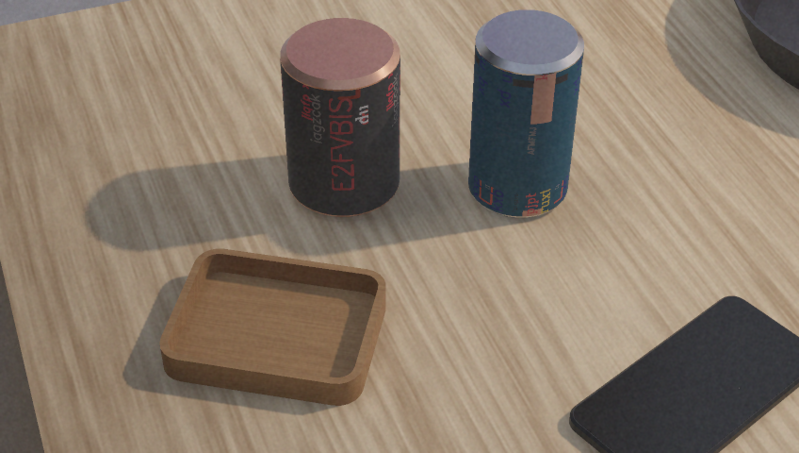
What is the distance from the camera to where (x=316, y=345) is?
2.594 feet

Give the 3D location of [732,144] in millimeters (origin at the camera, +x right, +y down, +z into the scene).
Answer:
(231, -56, 934)

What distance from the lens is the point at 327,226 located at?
0.87 m

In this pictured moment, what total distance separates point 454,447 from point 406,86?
33.1 cm

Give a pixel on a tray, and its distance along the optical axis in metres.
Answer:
[275, 327], 0.802 metres

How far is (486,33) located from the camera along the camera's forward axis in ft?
2.69

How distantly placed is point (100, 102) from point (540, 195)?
330 millimetres

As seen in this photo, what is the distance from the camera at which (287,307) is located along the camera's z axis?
814 millimetres

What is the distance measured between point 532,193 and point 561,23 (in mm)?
110

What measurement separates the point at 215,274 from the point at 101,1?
1.692 feet

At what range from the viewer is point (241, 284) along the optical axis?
0.83m

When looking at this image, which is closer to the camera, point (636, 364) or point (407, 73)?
point (636, 364)

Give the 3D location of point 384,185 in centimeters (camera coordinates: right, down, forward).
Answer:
(-0.9, -2.6, 87.0)

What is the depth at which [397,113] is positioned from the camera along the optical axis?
84.8 cm

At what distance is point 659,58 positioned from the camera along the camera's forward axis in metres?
1.01

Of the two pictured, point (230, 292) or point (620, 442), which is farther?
point (230, 292)

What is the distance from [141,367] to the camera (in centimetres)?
78.2

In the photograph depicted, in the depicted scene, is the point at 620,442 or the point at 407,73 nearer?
the point at 620,442
